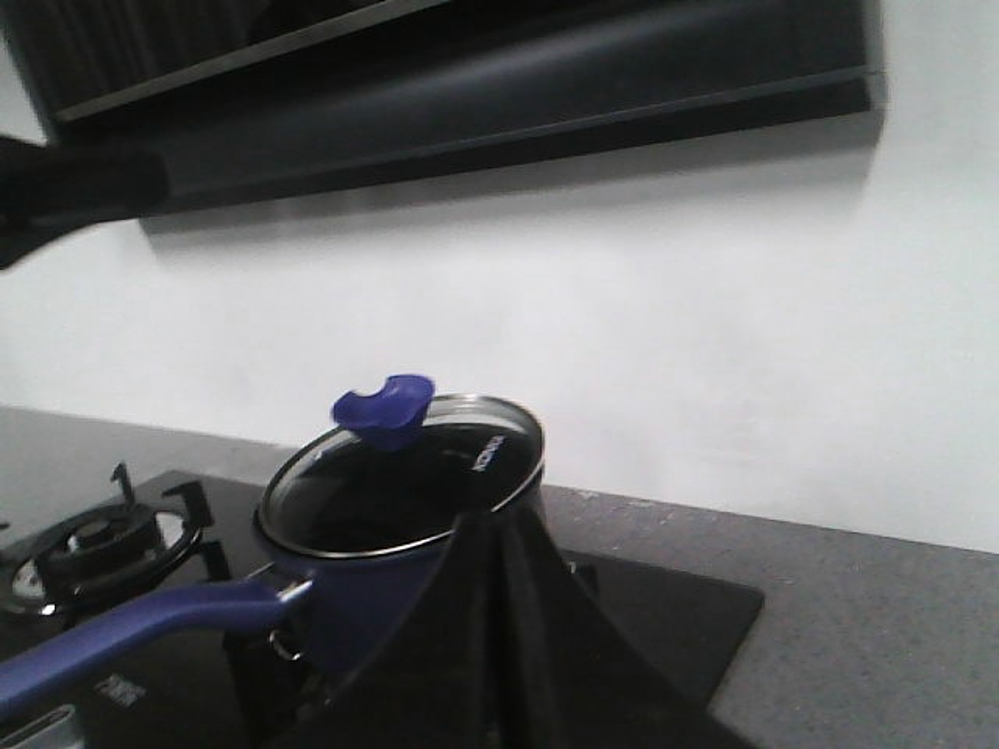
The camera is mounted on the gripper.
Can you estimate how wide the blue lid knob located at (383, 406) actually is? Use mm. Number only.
55
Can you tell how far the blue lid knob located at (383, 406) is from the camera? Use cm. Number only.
43.1
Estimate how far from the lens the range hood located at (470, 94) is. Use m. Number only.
0.589
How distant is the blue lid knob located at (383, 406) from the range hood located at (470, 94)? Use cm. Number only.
28.2
